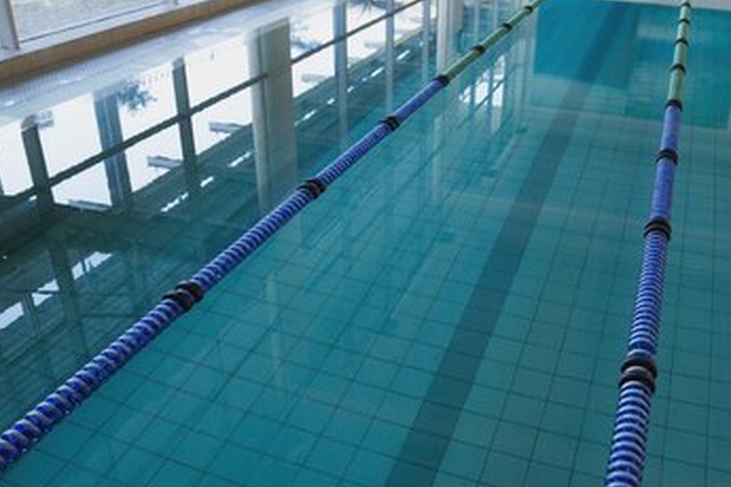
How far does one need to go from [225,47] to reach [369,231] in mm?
3772

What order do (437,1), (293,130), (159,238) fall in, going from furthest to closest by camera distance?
(437,1) → (293,130) → (159,238)

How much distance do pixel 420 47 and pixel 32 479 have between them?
5.73 meters

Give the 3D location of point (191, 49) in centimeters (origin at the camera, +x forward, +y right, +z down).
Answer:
(692, -152, -171)

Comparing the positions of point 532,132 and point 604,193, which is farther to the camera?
point 532,132

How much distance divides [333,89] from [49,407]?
4026 millimetres

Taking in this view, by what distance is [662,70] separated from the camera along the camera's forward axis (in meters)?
6.91

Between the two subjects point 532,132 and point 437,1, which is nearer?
point 532,132

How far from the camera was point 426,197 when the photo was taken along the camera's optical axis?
14.1ft

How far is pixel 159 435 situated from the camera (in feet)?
8.38

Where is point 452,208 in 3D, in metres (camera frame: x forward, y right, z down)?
(4.19, 0.48, -0.19)

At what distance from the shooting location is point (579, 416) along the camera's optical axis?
262 centimetres

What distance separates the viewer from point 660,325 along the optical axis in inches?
120

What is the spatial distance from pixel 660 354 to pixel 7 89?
4.88m

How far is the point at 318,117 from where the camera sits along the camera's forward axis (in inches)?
213

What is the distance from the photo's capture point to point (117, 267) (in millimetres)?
3472

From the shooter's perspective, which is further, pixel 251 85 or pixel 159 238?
pixel 251 85

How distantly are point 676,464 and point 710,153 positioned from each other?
125 inches

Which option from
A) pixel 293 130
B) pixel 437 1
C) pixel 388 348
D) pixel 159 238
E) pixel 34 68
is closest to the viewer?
pixel 388 348

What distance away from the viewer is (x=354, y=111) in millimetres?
5539

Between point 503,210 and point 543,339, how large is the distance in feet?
4.16

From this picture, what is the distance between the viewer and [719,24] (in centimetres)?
877

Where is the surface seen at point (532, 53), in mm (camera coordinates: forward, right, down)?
(7334, 1627, -1831)
